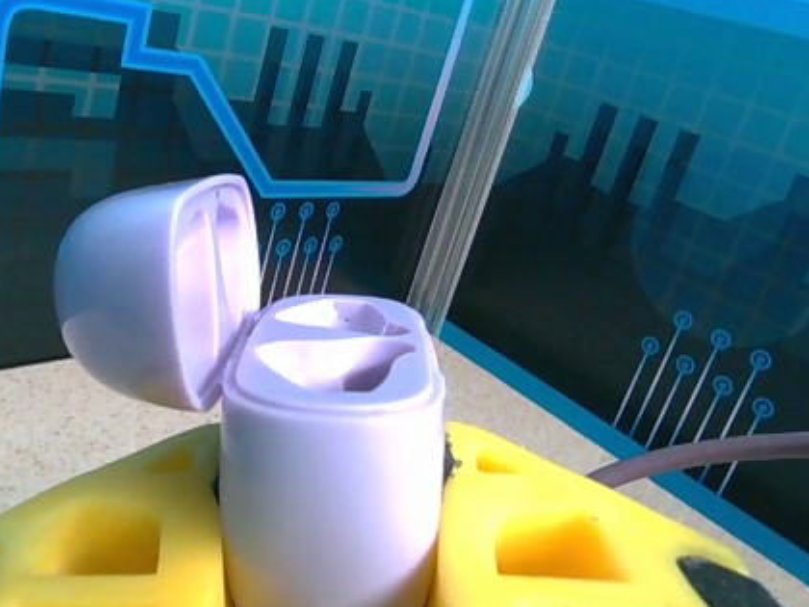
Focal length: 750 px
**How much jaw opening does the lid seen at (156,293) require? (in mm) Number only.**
25

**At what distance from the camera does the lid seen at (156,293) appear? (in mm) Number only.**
74

